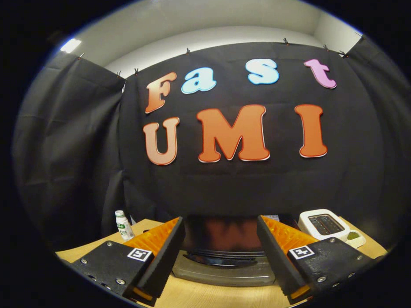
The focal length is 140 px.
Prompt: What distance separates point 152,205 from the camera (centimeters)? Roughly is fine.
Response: 79 cm

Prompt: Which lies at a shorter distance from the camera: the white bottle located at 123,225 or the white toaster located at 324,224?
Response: The white toaster

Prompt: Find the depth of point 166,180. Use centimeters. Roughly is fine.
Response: 76 cm

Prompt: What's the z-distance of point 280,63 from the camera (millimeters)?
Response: 580 mm

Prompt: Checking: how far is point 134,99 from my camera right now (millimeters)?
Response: 893 mm

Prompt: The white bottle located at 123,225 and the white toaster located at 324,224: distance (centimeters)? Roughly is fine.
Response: 64 cm

